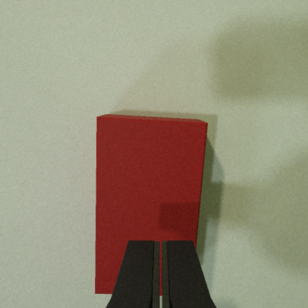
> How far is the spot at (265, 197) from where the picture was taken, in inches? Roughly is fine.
6 in.
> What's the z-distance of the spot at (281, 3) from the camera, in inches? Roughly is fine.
Its depth is about 5 in.
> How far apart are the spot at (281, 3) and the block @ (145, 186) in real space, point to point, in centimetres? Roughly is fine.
That's roughly 11 cm.
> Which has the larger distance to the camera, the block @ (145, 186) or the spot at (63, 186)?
That's the spot at (63, 186).
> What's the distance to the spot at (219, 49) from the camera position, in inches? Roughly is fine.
It's roughly 5 in from the lens.
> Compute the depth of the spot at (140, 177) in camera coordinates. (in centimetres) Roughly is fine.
Its depth is about 12 cm.
